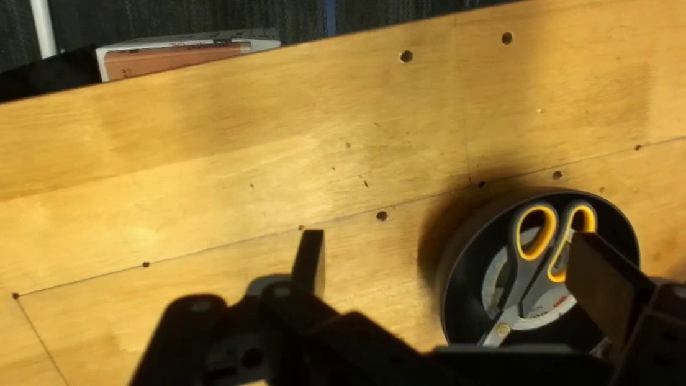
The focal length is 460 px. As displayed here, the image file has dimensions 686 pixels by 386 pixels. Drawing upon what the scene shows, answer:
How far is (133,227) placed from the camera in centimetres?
36.7

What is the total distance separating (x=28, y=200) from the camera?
0.35 meters

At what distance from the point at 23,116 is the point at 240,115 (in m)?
0.15

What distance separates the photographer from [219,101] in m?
0.34

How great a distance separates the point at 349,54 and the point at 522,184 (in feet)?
0.62

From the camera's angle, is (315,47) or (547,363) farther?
(315,47)

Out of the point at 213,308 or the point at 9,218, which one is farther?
the point at 9,218

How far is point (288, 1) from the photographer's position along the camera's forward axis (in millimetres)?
1144

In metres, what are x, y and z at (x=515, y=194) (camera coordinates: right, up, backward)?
(0.135, -0.001, -0.351)

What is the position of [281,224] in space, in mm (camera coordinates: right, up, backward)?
(-51, -27, -382)

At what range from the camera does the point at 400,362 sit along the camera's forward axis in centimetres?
8.2

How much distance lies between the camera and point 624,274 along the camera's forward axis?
121 millimetres

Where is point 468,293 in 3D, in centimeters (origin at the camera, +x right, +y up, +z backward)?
(10.8, -8.7, -38.9)

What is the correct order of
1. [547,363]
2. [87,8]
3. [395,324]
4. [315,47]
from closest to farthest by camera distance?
[547,363] → [315,47] → [395,324] → [87,8]

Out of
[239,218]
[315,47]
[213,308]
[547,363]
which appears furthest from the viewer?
[239,218]

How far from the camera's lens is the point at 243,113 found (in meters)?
0.35

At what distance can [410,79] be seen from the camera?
35.2cm

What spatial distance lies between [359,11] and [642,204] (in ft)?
3.04

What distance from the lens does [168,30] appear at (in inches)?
44.78

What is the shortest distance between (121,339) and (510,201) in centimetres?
34.2

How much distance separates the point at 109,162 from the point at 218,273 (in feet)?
0.40

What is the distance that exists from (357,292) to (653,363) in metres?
0.34
